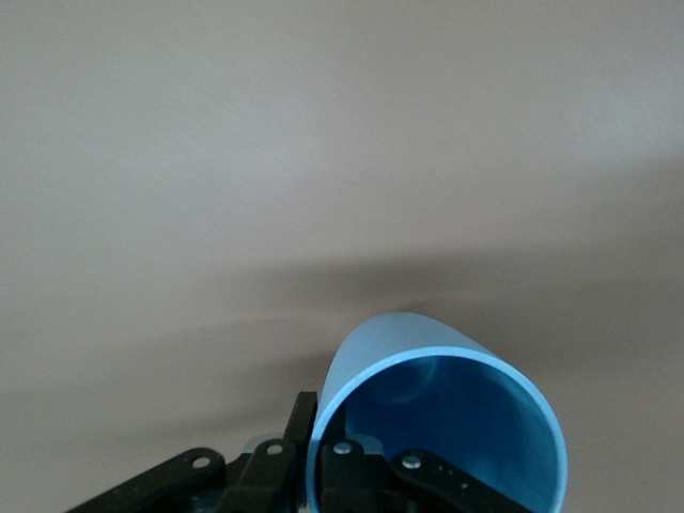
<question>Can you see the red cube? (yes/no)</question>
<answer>no</answer>
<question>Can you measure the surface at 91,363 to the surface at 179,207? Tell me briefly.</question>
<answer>115 millimetres</answer>
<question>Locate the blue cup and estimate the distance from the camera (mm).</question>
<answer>433,422, 217 millimetres</answer>
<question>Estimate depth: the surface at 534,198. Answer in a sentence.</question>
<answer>The surface at 534,198 sits about 253 millimetres away.</answer>
